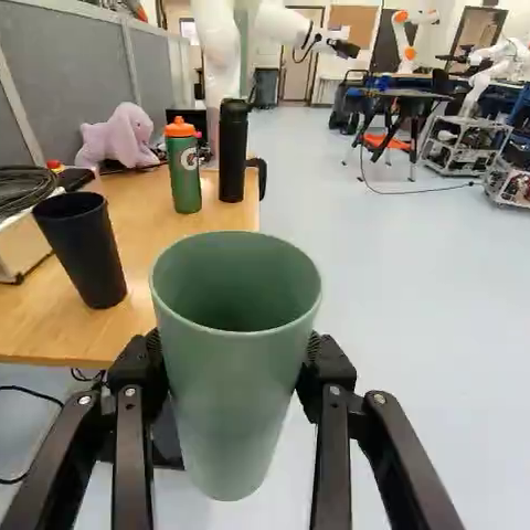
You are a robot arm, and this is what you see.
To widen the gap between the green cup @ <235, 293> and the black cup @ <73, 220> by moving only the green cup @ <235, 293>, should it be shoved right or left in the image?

right

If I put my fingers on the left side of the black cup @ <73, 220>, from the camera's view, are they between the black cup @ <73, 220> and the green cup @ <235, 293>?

no

